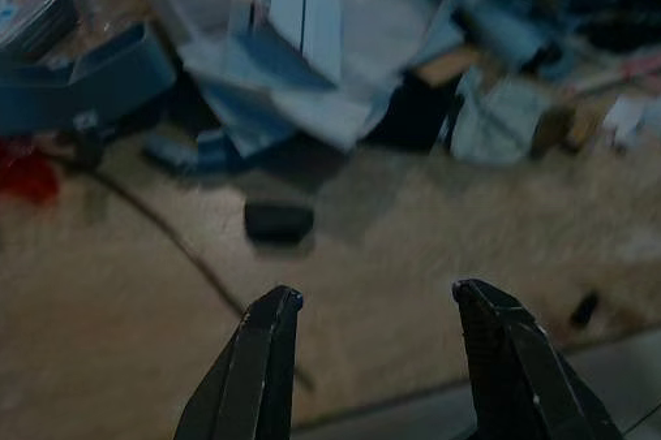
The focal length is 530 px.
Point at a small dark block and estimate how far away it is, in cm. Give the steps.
Location: (278, 220)
Edges: (244, 223), (313, 223)
Apparent size = 313 - 244 = 69 px
Physical size ~ 3.4 cm
Distance from the camera = focal length * physical size / apparent size = 530 * 3.4 / 69 = 26.1 cm
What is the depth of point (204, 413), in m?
0.077
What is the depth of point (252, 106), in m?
0.279
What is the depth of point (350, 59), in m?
0.302
